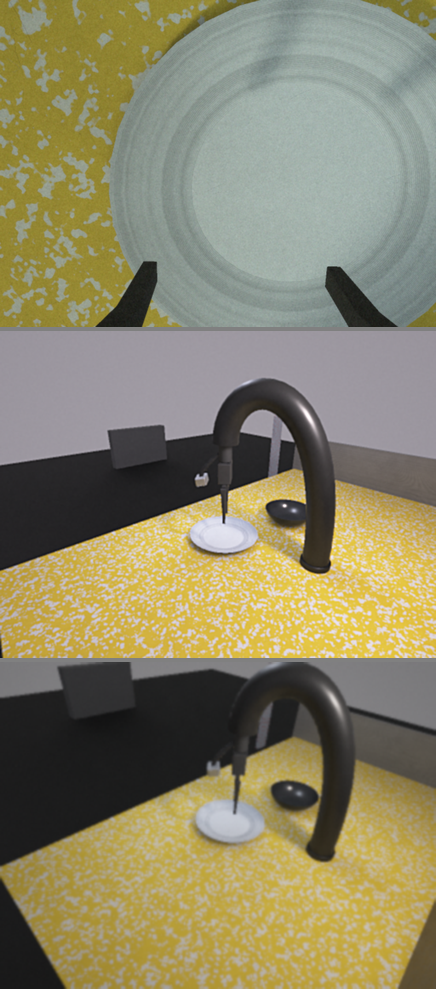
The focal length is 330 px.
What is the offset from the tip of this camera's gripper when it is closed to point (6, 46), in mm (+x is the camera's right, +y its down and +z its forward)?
(-146, -120, 81)

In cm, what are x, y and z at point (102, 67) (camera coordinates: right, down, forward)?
(-7.5, -6.3, 21.4)

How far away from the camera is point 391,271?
22.8cm

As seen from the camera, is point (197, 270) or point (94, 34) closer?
point (94, 34)

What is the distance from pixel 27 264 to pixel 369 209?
251mm

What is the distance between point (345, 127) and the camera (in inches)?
8.47

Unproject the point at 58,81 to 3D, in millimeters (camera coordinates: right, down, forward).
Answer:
(-105, -54, 217)

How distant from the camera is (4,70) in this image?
0.708 ft

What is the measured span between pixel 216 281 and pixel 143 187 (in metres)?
0.086

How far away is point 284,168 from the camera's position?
0.222 meters

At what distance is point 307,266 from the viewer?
23.6 cm

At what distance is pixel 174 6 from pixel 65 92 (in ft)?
0.299

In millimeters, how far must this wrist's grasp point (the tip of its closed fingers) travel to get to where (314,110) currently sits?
125

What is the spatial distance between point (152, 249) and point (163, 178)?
49mm

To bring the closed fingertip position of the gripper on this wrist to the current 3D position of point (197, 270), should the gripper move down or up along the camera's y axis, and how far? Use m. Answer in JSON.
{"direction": "down", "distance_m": 0.031}

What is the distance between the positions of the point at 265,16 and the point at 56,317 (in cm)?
26.2

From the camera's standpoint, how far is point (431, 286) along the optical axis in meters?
0.220

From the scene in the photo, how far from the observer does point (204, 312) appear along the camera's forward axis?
230 mm

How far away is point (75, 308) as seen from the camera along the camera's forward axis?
25.2 cm

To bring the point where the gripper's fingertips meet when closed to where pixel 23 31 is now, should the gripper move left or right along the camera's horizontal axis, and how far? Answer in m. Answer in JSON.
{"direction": "left", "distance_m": 0.134}

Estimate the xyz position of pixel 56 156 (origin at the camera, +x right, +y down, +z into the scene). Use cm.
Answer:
(-11.2, -0.4, 22.7)

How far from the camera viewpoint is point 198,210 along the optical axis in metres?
0.229

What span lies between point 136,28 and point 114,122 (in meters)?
0.062
